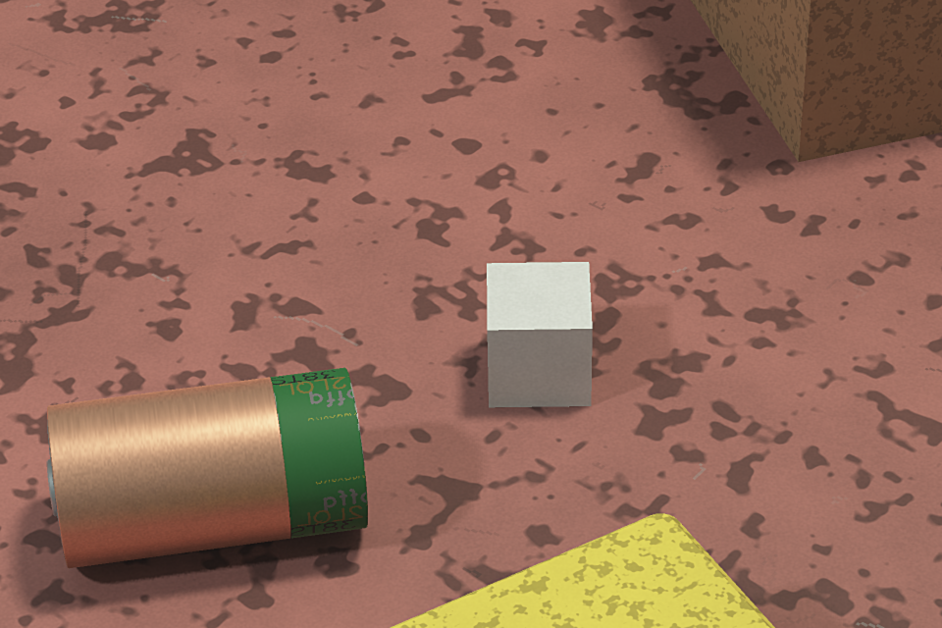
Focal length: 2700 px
Find the distance between the surface at (x=245, y=393) and the camera.

~0.538 m

The battery at pixel (x=206, y=467) — depth?

~0.530 m

i need the depth for the cube at pixel (x=539, y=335)

~0.569 m

How far back from the lens is the surface at (x=63, y=551)?

~0.535 m

